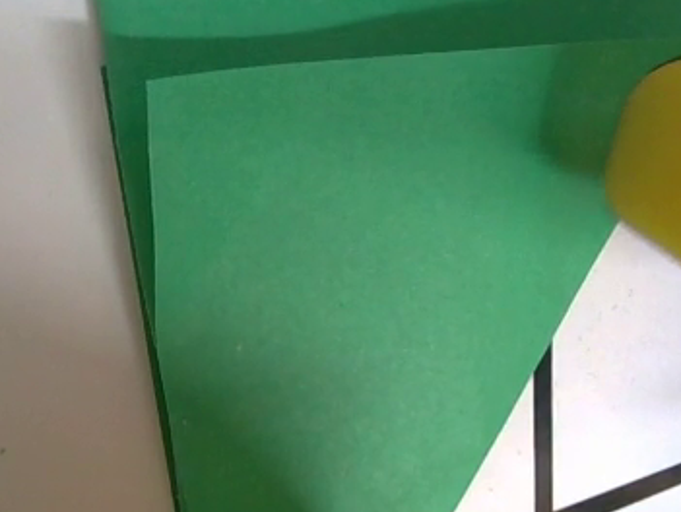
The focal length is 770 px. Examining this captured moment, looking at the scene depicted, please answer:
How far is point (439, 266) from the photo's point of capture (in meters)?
0.095

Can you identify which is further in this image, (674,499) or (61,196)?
(674,499)

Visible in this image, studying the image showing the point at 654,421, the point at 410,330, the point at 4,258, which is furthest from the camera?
the point at 654,421

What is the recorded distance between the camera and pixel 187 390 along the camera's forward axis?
8.0cm

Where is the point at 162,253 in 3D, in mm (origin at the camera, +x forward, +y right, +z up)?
(77, -18, 0)

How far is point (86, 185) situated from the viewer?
0.248 ft

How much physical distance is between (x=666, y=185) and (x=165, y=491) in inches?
2.40

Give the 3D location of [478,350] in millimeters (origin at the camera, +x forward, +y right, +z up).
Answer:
(100, 18, -12)

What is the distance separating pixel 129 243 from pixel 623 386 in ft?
0.278

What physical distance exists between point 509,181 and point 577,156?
1.3 centimetres

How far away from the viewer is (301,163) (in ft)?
0.275

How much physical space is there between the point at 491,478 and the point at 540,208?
0.127 ft

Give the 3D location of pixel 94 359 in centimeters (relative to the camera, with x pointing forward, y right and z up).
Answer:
(7.6, -2.5, -1.0)

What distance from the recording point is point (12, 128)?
0.072 metres

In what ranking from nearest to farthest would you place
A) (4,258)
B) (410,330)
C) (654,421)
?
(4,258)
(410,330)
(654,421)

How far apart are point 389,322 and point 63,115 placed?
4.3 cm

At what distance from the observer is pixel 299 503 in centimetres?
8.7

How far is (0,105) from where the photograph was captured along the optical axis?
7.1cm

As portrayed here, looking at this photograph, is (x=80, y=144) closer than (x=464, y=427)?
Yes

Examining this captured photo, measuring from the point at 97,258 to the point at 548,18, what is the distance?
68mm

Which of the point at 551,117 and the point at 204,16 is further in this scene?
the point at 551,117

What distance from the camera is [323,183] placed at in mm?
85

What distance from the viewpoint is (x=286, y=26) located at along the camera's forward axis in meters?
0.085
